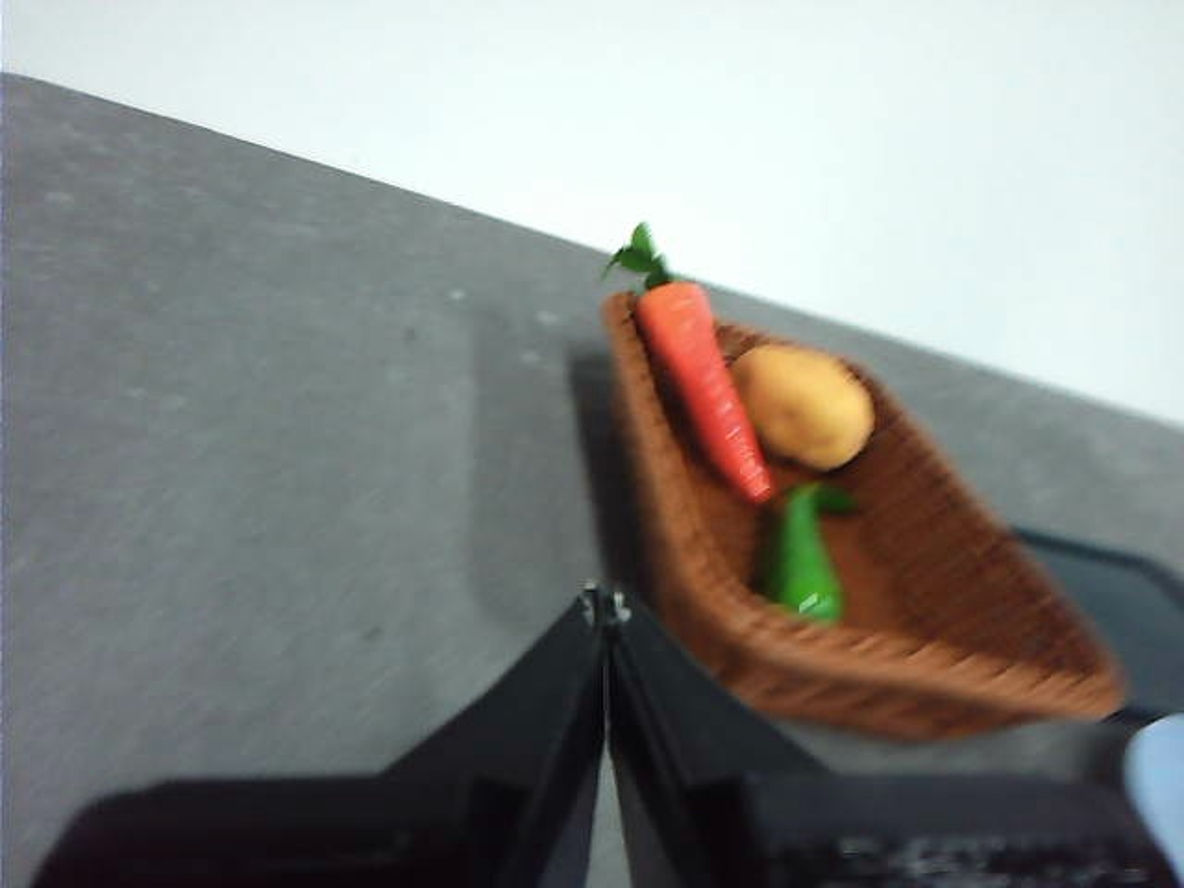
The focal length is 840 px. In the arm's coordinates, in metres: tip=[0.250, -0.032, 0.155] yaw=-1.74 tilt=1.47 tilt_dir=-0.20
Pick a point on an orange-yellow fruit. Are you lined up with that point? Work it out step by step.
Orange-yellow fruit: pixel (803, 407)
Spot straight below the gripper: below the picture
Gap right in the picture ≈ 0.143 m
Gap up in the picture ≈ 0.330 m
Picture right, in the arm's axes = (cos(yaw), sin(yaw)) = (cos(-1.74), sin(-1.74)) = (-0.168, -0.986)
Picture up, in the arm's axes = (-sin(yaw), cos(yaw)) = (0.986, -0.168)
Move = gap right × picture right + gap up × picture up = 0.143 × (-0.168, -0.986) + 0.330 × (0.986, -0.168) = (0.301, -0.196) m
New position = tip + move = (0.250, -0.032) + (0.301, -0.196) = (0.551, -0.228) m
Length of the move = √(0.301² + (-0.196)²) = 0.359 m
Lined up (within 0.02 m)? 0.359 ≥ 0.02, so no
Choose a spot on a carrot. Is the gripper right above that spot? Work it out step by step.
Carrot: pixel (703, 380)
Spot straight below the gripper: below the picture
Gap right in the picture ≈ 0.080 m
Gap up in the picture ≈ 0.319 m
Picture right, in the arm's axes = (cos(yaw), sin(yaw)) = (cos(-1.74), sin(-1.74)) = (-0.168, -0.986)
Picture up, in the arm's axes = (-sin(yaw), cos(yaw)) = (0.986, -0.168)
Move = gap right × picture right + gap up × picture up = 0.080 × (-0.168, -0.986) + 0.319 × (0.986, -0.168) = (0.301, -0.132) m
New position = tip + move = (0.250, -0.032) + (0.301, -0.132) = (0.551, -0.164) m
Length of the move = √(0.301² + (-0.132)²) = 0.329 m
Lined up (within 0.02 m)? 0.329 ≥ 0.02, so no
